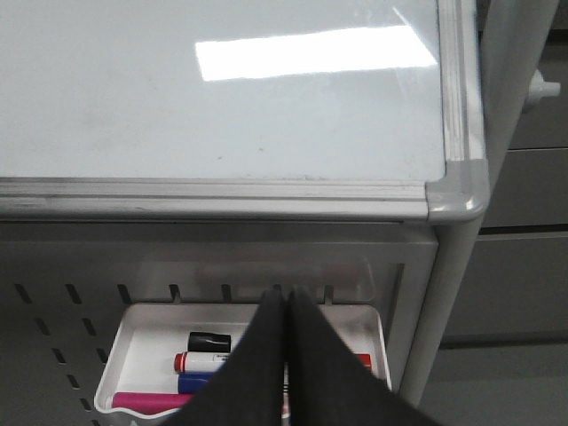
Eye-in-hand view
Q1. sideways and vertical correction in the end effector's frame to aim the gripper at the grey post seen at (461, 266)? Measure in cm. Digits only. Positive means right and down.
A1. (12, 7)

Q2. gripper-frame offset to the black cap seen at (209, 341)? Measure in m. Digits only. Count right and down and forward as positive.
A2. (-0.06, 0.15, 0.18)

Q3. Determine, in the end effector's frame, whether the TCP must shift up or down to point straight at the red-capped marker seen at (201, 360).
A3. down

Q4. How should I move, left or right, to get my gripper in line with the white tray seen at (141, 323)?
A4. left

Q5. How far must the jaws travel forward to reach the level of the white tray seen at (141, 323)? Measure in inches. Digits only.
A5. 8

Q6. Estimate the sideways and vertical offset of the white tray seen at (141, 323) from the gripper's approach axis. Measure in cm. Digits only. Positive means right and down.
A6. (-11, 14)

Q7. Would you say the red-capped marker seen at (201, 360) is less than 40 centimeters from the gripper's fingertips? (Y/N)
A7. Y.

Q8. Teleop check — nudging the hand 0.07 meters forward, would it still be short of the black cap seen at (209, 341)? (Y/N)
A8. Y.

